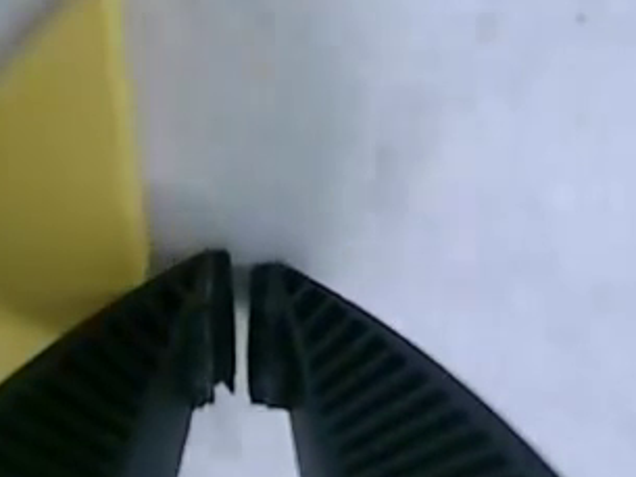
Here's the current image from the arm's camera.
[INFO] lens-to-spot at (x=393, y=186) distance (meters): 0.110
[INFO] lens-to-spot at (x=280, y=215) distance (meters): 0.114
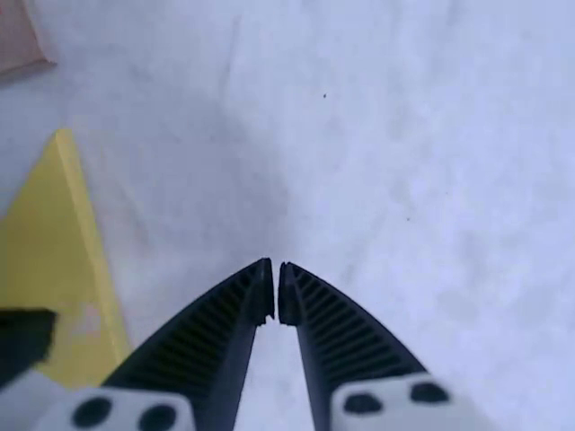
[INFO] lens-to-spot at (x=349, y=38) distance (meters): 0.119
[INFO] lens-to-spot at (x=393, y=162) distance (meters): 0.127
